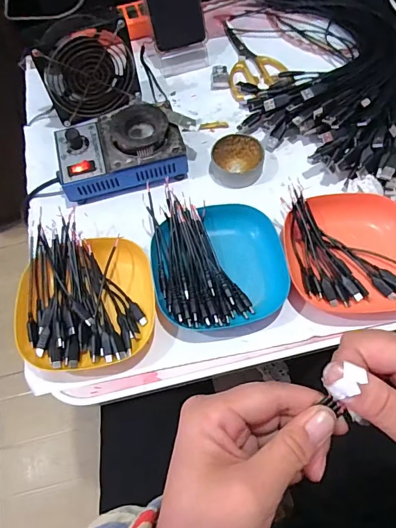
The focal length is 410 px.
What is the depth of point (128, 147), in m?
0.470
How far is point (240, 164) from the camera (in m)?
0.498
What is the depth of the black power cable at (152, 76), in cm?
60.0
